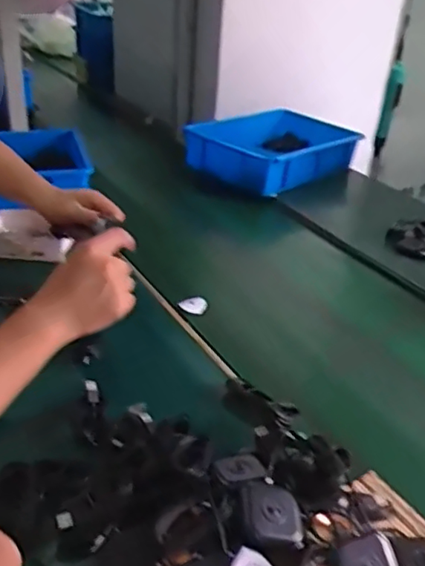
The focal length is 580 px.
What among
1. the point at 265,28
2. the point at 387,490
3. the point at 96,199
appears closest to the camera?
the point at 387,490

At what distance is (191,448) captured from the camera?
597mm

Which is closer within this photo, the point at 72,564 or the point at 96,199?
the point at 72,564

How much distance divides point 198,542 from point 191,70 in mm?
1375

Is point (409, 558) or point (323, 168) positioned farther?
point (323, 168)

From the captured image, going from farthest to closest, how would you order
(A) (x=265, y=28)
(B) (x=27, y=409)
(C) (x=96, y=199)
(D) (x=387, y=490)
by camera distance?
(A) (x=265, y=28) → (C) (x=96, y=199) → (B) (x=27, y=409) → (D) (x=387, y=490)

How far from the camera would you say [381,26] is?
143.3cm

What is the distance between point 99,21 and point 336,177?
110.1 centimetres

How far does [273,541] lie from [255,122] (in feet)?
3.901

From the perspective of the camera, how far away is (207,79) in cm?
148.8

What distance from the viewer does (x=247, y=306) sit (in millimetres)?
928

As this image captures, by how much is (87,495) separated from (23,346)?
7.44 inches

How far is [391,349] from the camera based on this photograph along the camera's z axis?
2.767ft

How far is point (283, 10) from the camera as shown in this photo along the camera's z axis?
4.426ft

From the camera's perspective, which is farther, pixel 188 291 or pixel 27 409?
pixel 188 291

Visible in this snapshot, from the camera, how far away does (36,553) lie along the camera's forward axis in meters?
0.519

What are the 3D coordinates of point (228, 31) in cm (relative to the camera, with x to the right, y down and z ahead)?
(3.8, -60.3, 138.7)

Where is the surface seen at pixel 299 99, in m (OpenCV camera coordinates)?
(0.233, -0.489, 1.545)

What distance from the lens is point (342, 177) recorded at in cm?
151.8

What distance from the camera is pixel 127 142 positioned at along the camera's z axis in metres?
1.697

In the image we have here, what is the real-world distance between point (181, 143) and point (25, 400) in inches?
39.39

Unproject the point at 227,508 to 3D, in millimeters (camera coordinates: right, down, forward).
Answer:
(14, 206, 521)

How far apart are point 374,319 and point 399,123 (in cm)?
200.2
